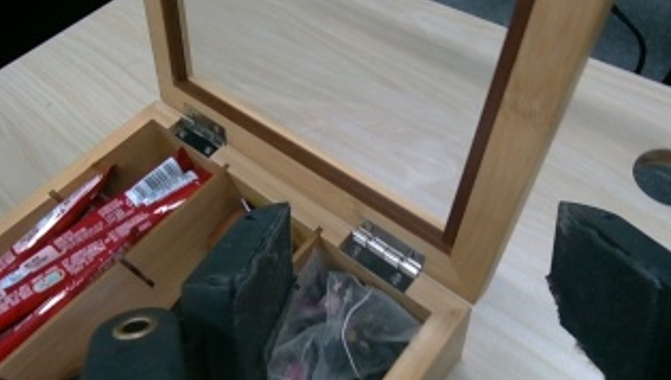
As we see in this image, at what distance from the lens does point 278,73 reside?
0.798ft

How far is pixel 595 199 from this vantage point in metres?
0.293

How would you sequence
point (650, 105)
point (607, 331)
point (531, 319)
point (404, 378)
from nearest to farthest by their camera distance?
point (607, 331) → point (404, 378) → point (531, 319) → point (650, 105)

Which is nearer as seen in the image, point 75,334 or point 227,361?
point 227,361

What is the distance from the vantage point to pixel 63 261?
241mm

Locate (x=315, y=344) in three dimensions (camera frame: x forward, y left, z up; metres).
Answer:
(0.204, 0.008, -0.068)

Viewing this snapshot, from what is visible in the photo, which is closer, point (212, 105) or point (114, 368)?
point (114, 368)

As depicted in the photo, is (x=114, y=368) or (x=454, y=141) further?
(x=454, y=141)

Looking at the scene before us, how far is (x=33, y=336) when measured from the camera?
221 mm

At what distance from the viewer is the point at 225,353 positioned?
0.202 feet

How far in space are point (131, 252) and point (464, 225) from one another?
0.164m

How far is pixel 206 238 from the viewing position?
0.273 m

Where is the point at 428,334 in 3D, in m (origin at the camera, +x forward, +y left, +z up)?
(0.189, -0.039, -0.060)

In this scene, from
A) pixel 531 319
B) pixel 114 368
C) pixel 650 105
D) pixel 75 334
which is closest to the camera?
pixel 114 368

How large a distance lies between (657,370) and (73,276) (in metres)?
0.243

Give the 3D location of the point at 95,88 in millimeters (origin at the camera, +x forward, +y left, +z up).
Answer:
(442, 215, 91)

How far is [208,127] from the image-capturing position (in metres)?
0.278

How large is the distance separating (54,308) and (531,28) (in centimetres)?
23.2

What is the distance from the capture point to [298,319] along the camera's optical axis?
0.224 m

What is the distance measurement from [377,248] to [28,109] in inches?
14.87

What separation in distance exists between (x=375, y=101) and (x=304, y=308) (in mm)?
105

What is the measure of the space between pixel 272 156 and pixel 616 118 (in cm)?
25.8

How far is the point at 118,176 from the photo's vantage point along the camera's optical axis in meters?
0.290
